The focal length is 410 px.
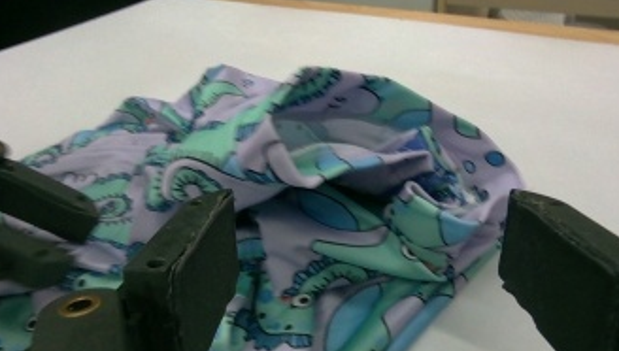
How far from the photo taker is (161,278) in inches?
2.64

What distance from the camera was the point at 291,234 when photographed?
169mm

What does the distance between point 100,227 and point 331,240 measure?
0.124 m

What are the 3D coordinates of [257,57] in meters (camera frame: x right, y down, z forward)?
(-0.049, -0.112, 0.400)

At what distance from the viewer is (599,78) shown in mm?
291

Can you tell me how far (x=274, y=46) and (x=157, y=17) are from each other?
0.229 m

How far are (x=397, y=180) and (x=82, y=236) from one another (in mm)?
139

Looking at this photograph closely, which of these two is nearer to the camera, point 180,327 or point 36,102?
point 180,327

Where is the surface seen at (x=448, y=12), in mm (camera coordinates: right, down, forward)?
(495, -579, 1446)

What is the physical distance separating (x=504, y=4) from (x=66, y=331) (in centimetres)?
152.6

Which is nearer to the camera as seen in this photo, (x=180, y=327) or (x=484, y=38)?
(x=180, y=327)

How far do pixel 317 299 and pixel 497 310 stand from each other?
0.070 m

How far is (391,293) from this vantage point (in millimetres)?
163

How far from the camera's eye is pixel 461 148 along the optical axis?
18.6cm

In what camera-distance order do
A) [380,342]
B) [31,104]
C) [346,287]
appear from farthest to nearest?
[31,104] > [346,287] > [380,342]

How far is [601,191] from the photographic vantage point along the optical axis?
19.7 centimetres

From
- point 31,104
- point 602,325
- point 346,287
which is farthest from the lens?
point 31,104

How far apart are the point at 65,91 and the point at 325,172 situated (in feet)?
1.099

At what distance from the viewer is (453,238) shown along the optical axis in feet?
0.507

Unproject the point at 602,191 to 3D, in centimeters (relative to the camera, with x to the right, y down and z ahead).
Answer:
(14.8, 0.8, 19.7)

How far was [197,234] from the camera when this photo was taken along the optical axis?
7.9 cm

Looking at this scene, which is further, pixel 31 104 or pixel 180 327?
pixel 31 104

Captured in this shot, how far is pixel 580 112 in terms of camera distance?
25.8 cm
